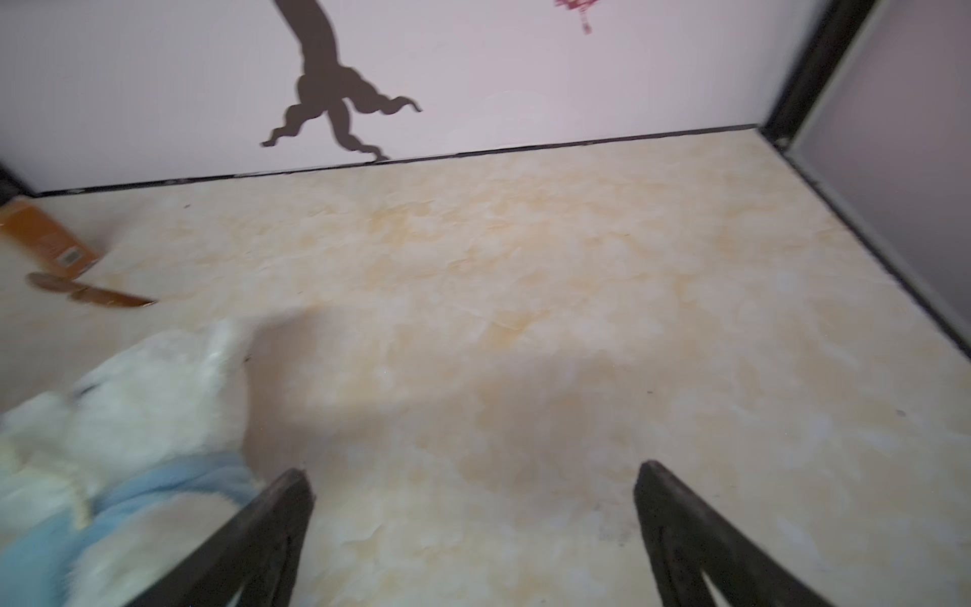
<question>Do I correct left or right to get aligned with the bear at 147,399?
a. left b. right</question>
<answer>a</answer>
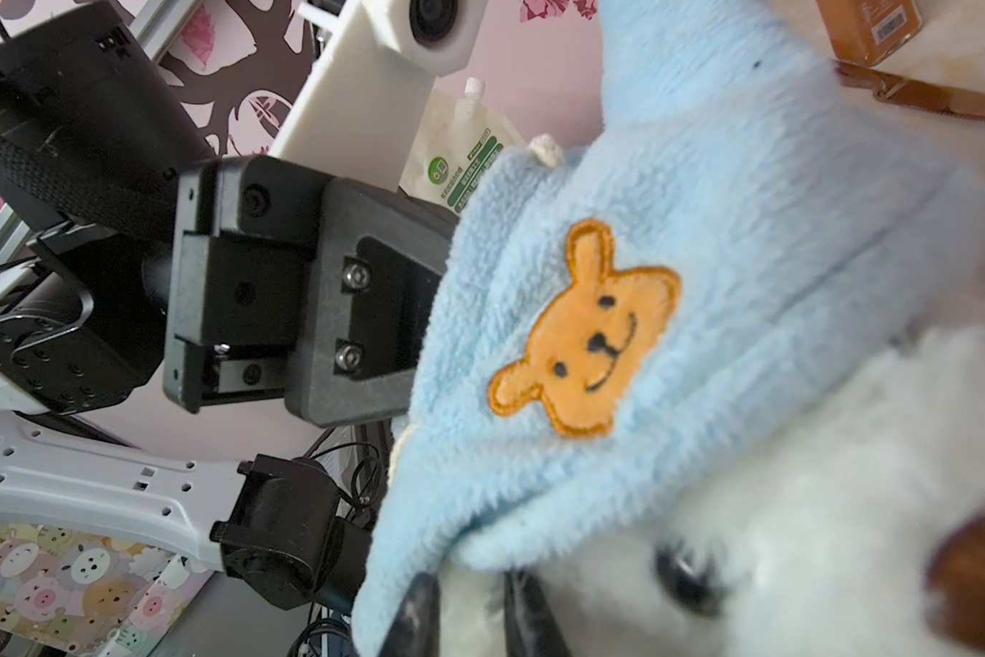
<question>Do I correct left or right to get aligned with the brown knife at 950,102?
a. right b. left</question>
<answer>a</answer>
